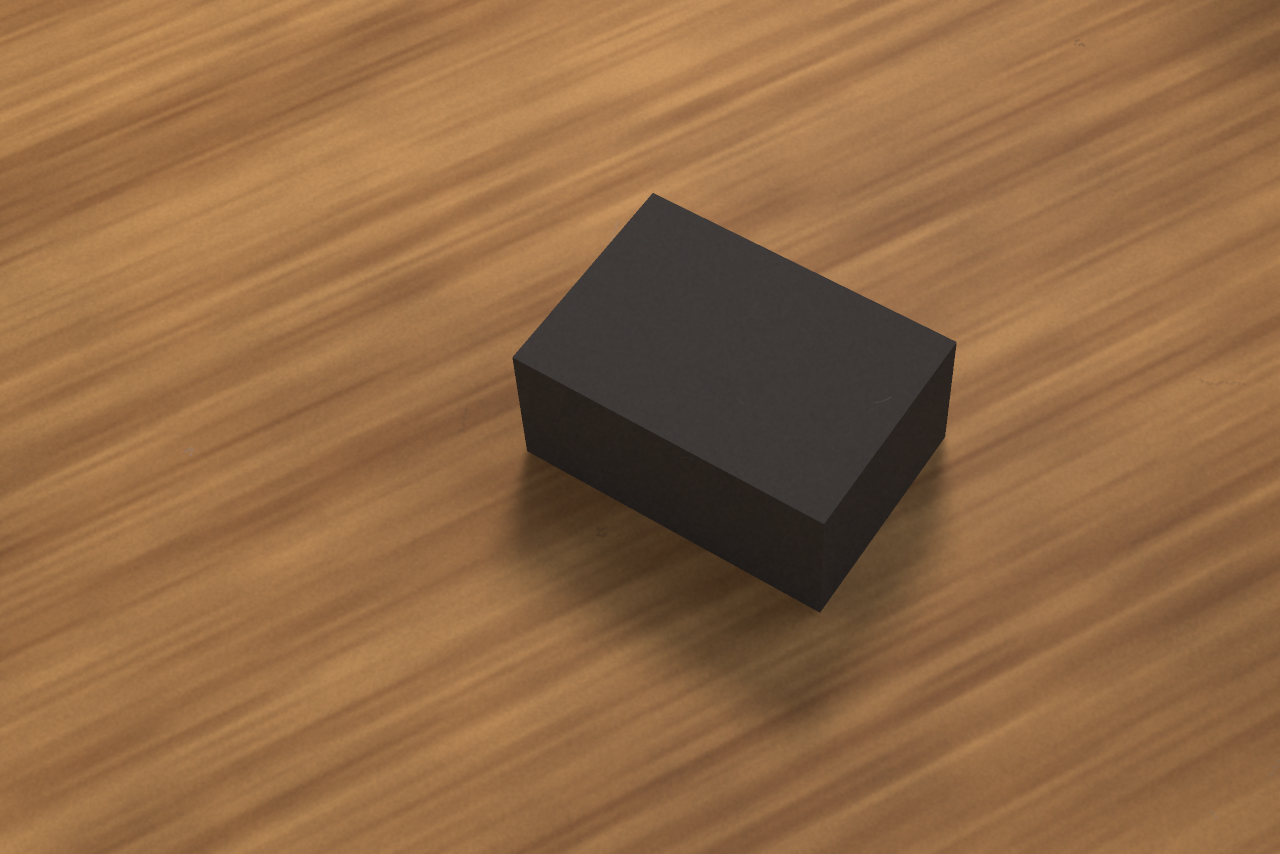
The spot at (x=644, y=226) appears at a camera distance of 0.409 m.
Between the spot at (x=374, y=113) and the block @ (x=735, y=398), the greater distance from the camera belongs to the spot at (x=374, y=113).
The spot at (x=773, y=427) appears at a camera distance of 0.382 m.
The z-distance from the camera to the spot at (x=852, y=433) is 0.381 m.
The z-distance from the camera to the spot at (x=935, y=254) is 0.440 m.
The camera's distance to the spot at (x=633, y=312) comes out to 0.398 m.
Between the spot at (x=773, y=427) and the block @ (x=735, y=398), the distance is 0.009 m.
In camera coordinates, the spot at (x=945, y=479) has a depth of 0.410 m.
